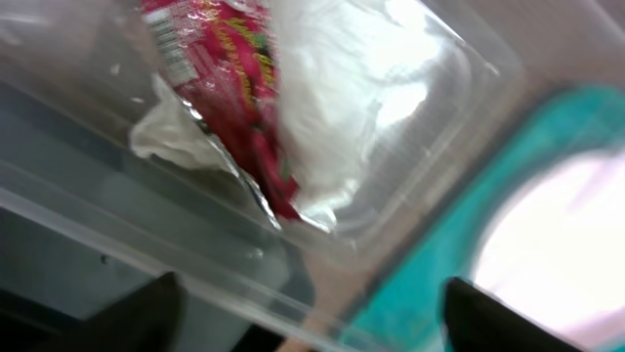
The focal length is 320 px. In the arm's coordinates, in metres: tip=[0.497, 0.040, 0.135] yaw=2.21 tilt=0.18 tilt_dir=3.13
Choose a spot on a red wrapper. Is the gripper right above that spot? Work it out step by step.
Red wrapper: at (211, 38)
Going straight down, the gripper lands at: (295, 192)
Offset right in the image ≈ -0.039 m
Offset up in the image ≈ 0.077 m
Image right, in the arm's axes = (cos(yaw), sin(yaw)) = (cos(2.21), sin(2.21)) = (-0.597, 0.803)
Image up, in the arm's axes = (-sin(yaw), cos(yaw)) = (-0.803, -0.597)
Move = offset right × image right + offset up × image up = -0.039 × (-0.597, 0.803) + 0.077 × (-0.803, -0.597) = (-0.039, -0.077) m
Goal = tip + move = (0.497, 0.040) + (-0.039, -0.077) = (0.458, -0.037) m
Length of the move = √((-0.039)² + (-0.077)²) = 0.086 m
Lined up (within 0.02 m)? 0.086 ≥ 0.02, so no
